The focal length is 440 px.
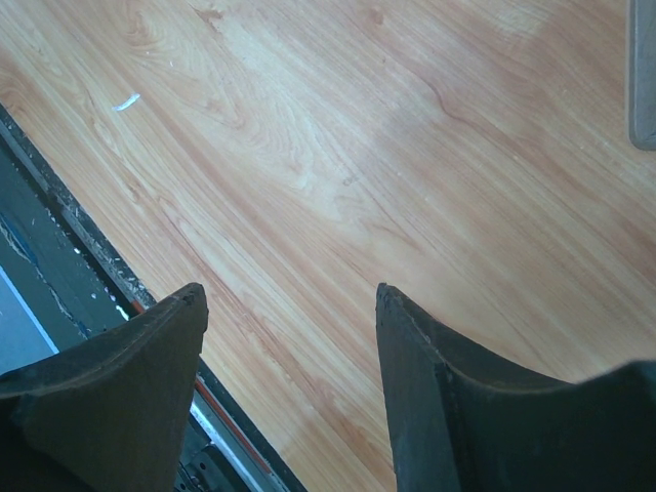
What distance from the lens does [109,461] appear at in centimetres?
7.6

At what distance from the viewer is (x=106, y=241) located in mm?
370

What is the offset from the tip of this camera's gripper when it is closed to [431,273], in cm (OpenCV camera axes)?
(6.8, -0.3, 8.5)

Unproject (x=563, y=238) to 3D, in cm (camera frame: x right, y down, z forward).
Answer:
(10.5, -0.3, 20.1)

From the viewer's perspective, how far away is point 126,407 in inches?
3.26

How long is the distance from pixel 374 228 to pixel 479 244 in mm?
55

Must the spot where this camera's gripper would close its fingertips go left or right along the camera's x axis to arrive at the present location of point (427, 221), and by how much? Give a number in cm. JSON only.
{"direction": "right", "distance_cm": 6.6}

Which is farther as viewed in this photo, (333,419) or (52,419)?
(333,419)

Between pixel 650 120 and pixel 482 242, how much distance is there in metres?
0.083

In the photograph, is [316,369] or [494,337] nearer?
[494,337]

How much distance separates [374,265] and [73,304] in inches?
12.23

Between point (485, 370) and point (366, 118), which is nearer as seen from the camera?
point (485, 370)

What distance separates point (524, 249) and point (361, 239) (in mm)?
83

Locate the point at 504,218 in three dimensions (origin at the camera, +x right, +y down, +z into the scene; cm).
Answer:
(8.3, -1.3, 21.1)

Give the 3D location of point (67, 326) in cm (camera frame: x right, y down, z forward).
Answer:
(-25.4, 7.8, 41.2)

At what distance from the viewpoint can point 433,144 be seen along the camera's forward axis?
22.0 centimetres

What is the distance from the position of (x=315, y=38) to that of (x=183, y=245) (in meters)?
0.171

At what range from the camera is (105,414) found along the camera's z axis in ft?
0.243

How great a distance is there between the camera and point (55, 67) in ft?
1.151

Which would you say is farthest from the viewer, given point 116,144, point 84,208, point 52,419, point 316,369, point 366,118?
point 84,208

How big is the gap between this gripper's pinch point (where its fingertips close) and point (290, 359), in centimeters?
15.5

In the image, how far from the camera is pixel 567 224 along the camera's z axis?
19.9 centimetres

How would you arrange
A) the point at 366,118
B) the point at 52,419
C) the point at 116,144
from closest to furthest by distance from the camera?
the point at 52,419
the point at 366,118
the point at 116,144

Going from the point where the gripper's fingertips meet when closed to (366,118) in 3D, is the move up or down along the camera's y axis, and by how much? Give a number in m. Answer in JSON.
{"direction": "up", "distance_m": 0.084}

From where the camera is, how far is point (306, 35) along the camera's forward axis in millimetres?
239

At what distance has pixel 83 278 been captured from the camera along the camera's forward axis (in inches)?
15.30

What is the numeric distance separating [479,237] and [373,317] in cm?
7.5
